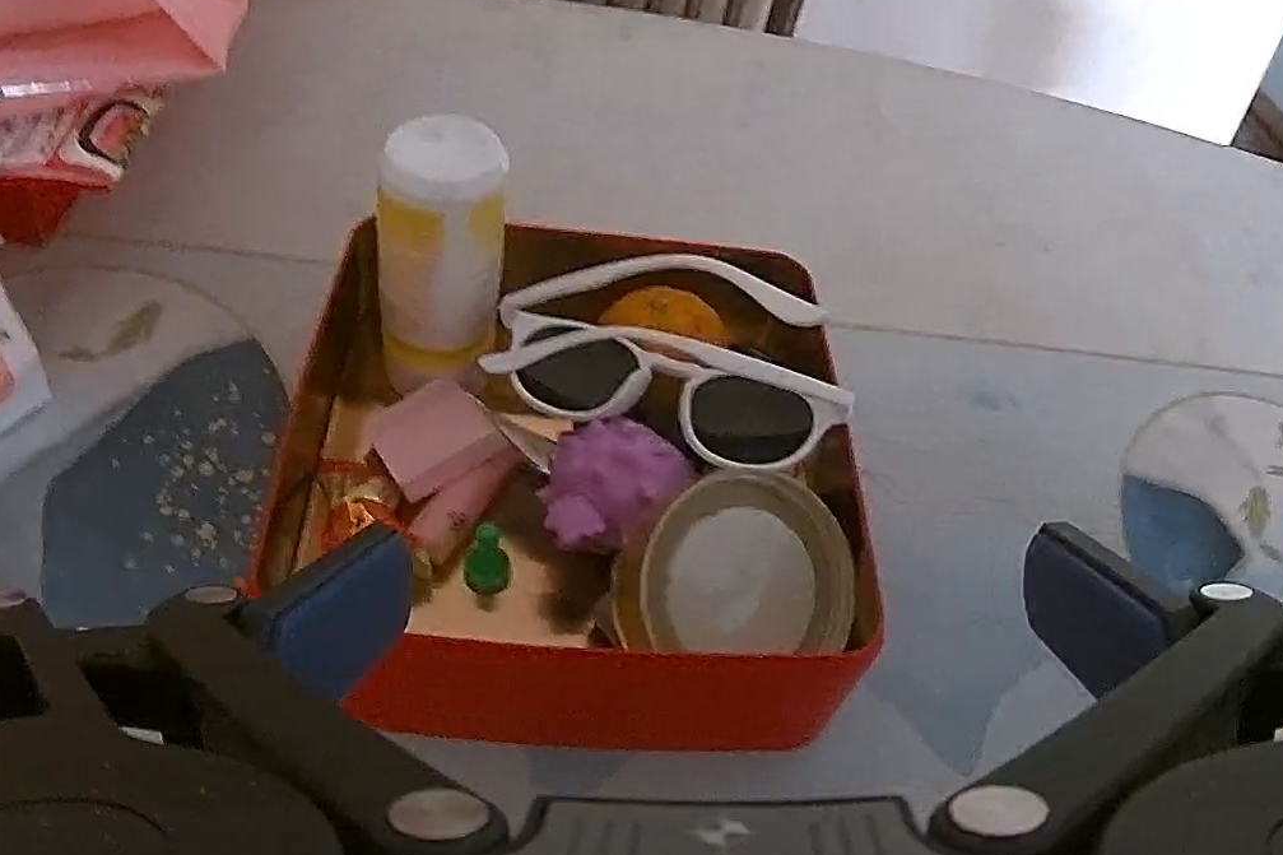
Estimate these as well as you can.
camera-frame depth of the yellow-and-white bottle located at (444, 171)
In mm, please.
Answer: 296
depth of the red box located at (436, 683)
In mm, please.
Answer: 243
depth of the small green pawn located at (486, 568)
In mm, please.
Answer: 303
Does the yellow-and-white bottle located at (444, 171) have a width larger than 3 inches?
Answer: Nope.
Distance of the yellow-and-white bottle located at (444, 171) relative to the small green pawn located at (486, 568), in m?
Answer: 0.131
